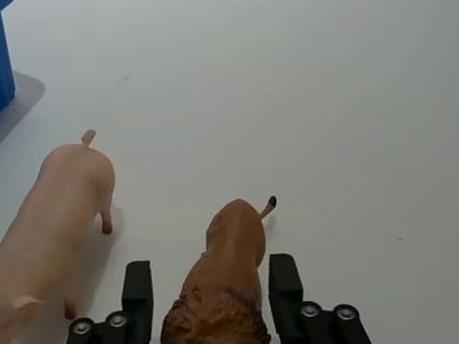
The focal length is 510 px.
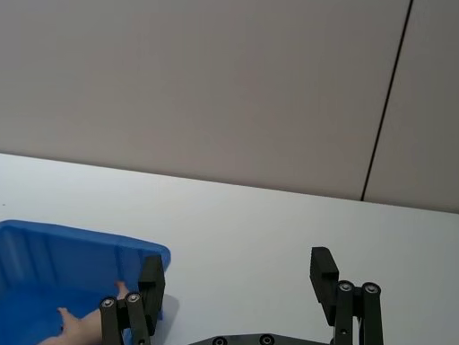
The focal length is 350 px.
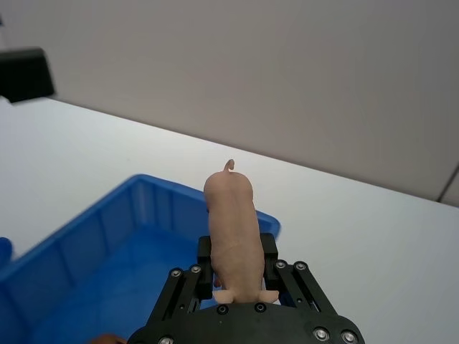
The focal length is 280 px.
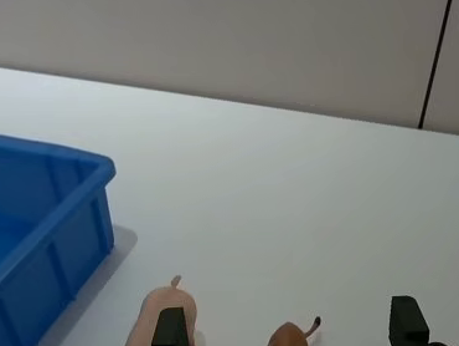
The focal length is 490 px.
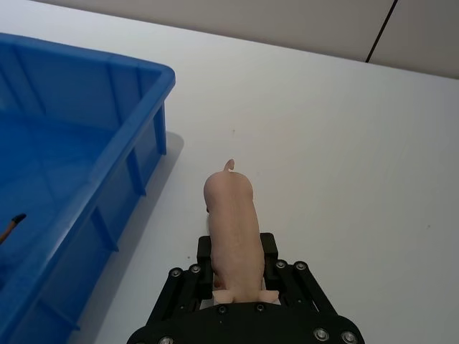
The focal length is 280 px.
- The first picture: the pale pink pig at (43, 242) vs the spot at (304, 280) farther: The spot at (304, 280).
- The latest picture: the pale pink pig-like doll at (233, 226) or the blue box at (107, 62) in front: The pale pink pig-like doll.
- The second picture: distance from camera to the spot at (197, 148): 552 mm.
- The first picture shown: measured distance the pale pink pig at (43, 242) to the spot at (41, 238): 2 mm.
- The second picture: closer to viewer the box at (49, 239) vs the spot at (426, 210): The box at (49, 239).
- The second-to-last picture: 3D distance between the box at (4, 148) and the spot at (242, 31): 277 mm.
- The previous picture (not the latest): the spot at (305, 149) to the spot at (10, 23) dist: 400 mm.
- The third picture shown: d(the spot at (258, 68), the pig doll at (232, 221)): 377 mm.
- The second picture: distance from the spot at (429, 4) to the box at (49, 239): 485 mm.
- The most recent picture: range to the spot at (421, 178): 266 mm.
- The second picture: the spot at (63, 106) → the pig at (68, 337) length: 396 mm.
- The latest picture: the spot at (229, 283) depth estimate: 143 mm.
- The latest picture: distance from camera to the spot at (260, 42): 429 mm.
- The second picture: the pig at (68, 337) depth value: 279 mm.
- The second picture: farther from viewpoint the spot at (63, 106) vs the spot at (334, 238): The spot at (63, 106).
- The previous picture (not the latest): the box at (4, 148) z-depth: 363 mm.
